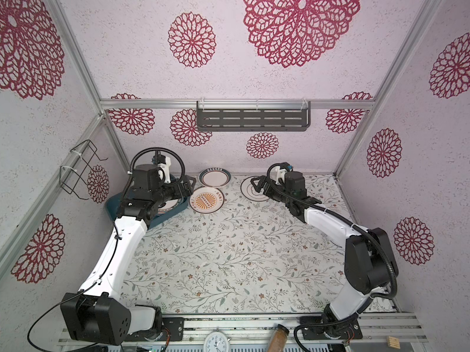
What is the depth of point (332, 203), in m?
1.121
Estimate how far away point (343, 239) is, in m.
0.531
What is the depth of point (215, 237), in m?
0.992
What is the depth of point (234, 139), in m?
1.125
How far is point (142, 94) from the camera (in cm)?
93.6
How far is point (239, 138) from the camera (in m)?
1.123
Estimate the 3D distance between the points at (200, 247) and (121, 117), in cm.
70.2
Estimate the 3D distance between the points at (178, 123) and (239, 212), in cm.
52.1
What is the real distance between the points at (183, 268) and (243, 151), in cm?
67.1
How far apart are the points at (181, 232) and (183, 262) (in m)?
0.145
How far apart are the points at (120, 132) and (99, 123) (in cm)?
14.7
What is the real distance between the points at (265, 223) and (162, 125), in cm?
68.4
